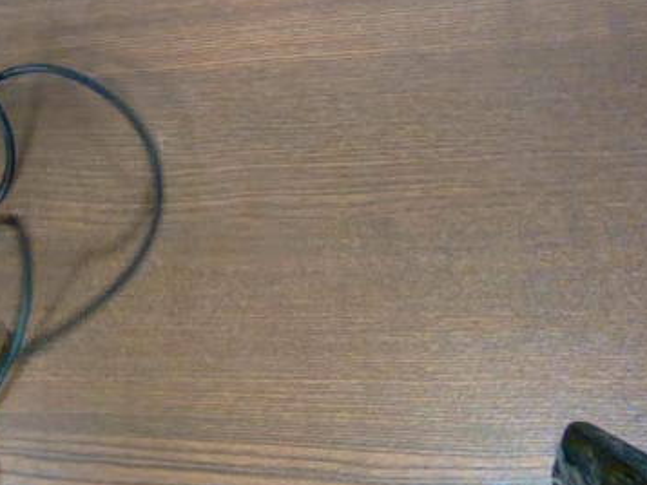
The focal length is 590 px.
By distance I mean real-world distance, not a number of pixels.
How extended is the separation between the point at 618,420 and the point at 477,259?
0.385 ft

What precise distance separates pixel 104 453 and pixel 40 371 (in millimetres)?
66

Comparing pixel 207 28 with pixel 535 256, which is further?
pixel 207 28

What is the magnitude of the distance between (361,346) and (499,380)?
81 mm

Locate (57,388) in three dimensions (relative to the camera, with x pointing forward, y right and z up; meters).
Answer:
(0.358, -0.168, -0.092)

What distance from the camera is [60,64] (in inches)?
15.49

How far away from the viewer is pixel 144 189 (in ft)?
1.236

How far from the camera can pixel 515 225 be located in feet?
1.191

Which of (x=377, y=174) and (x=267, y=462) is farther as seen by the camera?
(x=377, y=174)

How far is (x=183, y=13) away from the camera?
0.395 metres

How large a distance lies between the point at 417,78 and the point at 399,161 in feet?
0.184

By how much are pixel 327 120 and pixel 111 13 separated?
0.563 ft

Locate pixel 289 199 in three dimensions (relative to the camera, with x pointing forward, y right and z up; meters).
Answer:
(0.371, -0.022, 0.027)

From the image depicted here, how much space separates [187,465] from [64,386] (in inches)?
3.66

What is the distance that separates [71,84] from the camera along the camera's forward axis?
0.391 metres

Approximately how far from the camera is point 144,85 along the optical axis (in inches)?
15.28

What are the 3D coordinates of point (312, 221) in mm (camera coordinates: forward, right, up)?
(368, -8, 13)

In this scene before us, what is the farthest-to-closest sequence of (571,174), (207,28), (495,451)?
(207,28) → (571,174) → (495,451)

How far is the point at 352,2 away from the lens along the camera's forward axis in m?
0.391

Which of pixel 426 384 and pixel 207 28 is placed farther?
pixel 207 28

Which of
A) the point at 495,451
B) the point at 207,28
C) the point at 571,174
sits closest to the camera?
the point at 495,451

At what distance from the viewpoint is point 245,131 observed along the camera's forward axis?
380 mm

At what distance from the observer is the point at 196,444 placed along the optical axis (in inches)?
13.74
